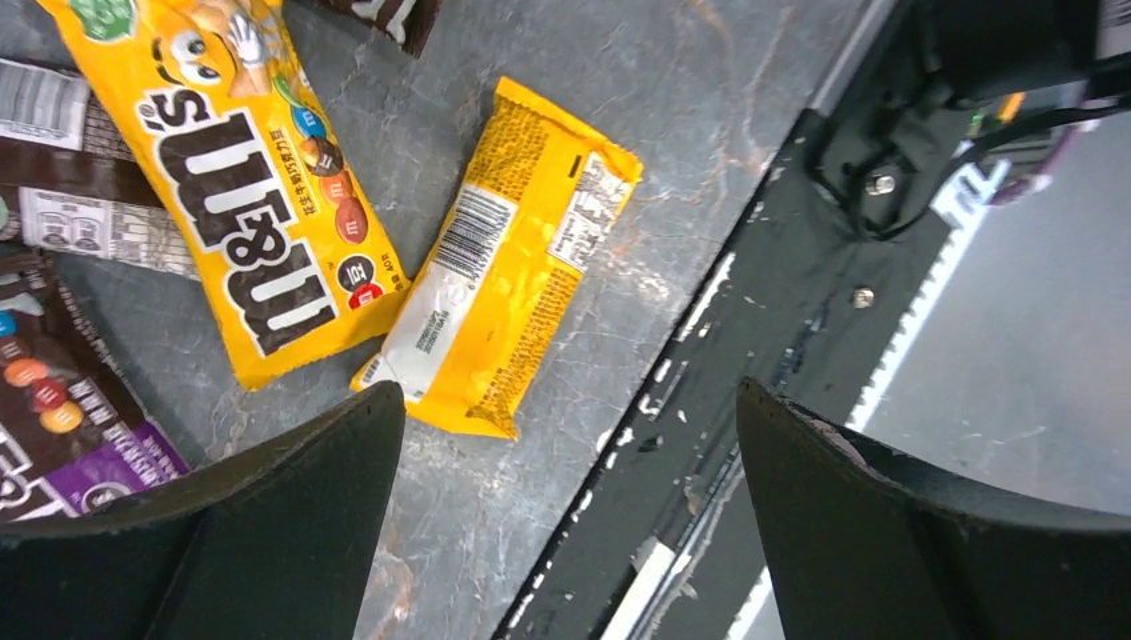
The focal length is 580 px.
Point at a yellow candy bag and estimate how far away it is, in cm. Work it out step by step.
Pixel: (190, 67)
Edges: (159, 194), (320, 109)
Span in pixels = sqrt((320 - 159)^2 + (194 - 109)^2) = 182 px
Real span: about 5.1 cm
Depth = focal length * real span / span in pixels = 580 * 5.1 / 182 = 16.3 cm
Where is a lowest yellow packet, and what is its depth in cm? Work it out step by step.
Pixel: (551, 179)
Edges: (427, 422), (576, 119)
Span in pixels = sqrt((576 - 427)^2 + (422 - 119)^2) = 338 px
Real span: about 12.4 cm
Depth = focal length * real span / span in pixels = 580 * 12.4 / 338 = 21.3 cm
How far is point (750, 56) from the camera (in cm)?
24.7
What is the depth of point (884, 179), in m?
0.268
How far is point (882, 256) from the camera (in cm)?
28.9
